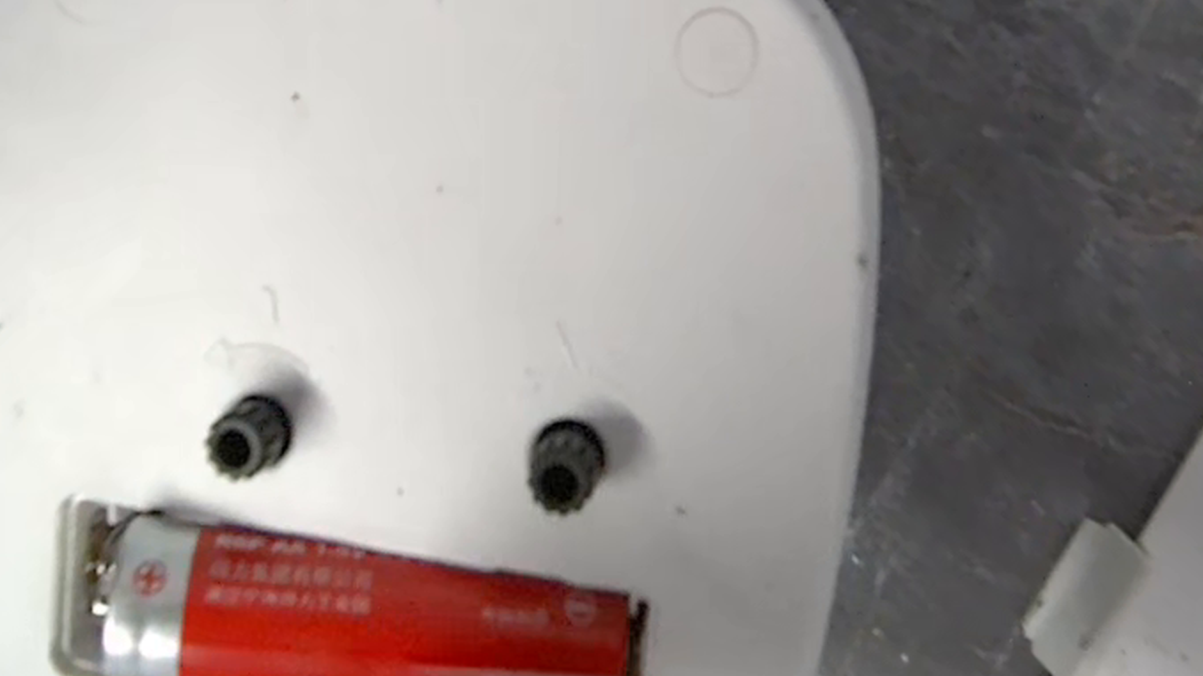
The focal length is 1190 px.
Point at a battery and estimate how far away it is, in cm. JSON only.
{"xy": [210, 609], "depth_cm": 11.5}
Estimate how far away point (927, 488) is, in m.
0.144
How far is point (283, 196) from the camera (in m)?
0.114
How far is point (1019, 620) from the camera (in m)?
0.144
